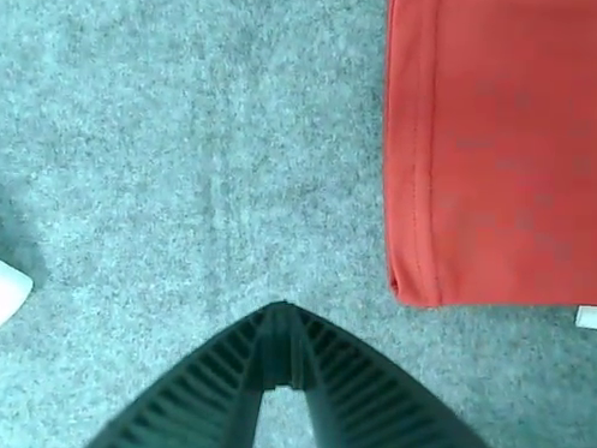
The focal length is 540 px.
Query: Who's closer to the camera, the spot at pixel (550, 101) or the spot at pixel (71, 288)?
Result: The spot at pixel (550, 101).
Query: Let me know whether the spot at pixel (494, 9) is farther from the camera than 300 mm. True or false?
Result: False.
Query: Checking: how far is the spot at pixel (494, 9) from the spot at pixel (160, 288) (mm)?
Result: Around 177 mm.
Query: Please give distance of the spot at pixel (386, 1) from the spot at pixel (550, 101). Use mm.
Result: Around 75 mm.
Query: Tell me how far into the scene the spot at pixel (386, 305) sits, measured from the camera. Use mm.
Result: Around 230 mm.
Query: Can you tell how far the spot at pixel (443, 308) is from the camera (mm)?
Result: Around 229 mm.
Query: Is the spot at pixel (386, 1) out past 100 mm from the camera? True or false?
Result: True.
